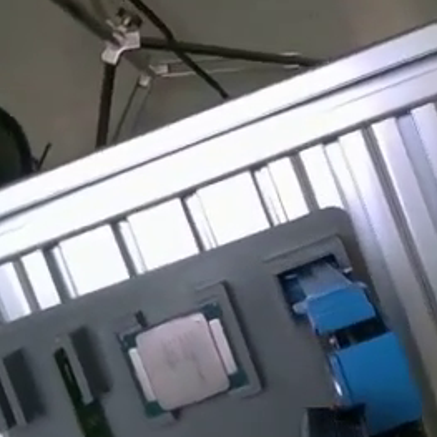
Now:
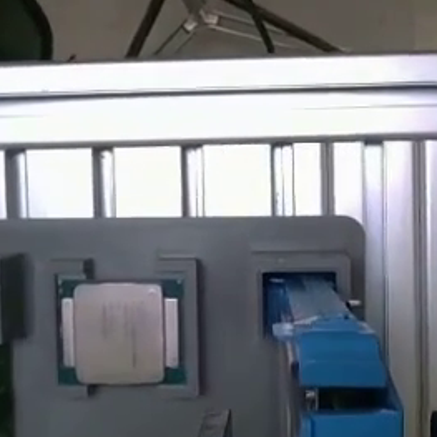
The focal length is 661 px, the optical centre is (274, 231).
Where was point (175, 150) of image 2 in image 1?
[175, 202]
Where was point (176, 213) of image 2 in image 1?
[194, 251]
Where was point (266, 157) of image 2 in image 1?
[250, 181]
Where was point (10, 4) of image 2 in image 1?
out of view
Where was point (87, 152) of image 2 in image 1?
[106, 227]
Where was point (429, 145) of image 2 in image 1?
[375, 127]
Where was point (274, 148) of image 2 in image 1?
[254, 172]
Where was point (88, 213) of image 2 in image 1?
[125, 276]
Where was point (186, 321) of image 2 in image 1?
[232, 333]
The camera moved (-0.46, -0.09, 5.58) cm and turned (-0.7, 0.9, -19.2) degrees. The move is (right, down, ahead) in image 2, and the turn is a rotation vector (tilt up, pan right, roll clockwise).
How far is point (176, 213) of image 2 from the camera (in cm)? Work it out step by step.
Same point in image 1: (194, 251)
Lens distortion: small
Corrected for the turn = (194, 251) rotated by (0.7, -0.9, 19.2) degrees = (183, 214)
Parallax in x = 183 - 176 = 7 px, too small to triangulate
Estimated depth: about 28.8 cm
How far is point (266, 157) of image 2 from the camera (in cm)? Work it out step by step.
Same point in image 1: (250, 181)
Lens distortion: small
Corrected for the turn = (250, 181) rotated by (0.7, -0.9, 19.2) degrees = (259, 166)
Parallax in y = 166 - 157 = 9 px, too small to triangulate
Estimated depth: about 28.9 cm
